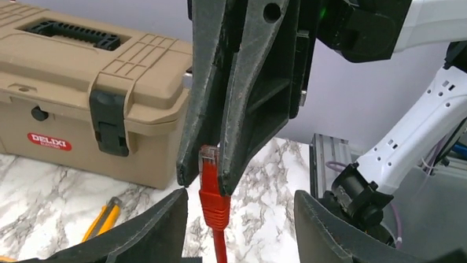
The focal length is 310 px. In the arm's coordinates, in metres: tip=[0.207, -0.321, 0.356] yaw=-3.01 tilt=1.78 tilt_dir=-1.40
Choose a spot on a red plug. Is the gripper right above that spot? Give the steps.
Red plug: pixel (210, 161)
Spot straight below the gripper: (240, 197)
Error right in the picture ≈ -0.015 m
Error up in the picture ≈ -0.001 m
Picture right, in the arm's axes = (cos(yaw), sin(yaw)) = (cos(-3.01), sin(-3.01)) = (-0.991, -0.131)
Picture up, in the arm's axes = (-sin(yaw), cos(yaw)) = (0.131, -0.991)
Move = error right × picture right + error up × picture up = -0.015 × (-0.991, -0.131) + (-0.001) × (0.131, -0.991) = (0.015, 0.003) m
Goal = tip + move = (0.207, -0.321) + (0.015, 0.003) = (0.222, -0.318) m
Length of the move = √(0.015² + 0.003²) = 0.015 m
Lined up (within 0.02 m)? 0.015 < 0.02, so yes
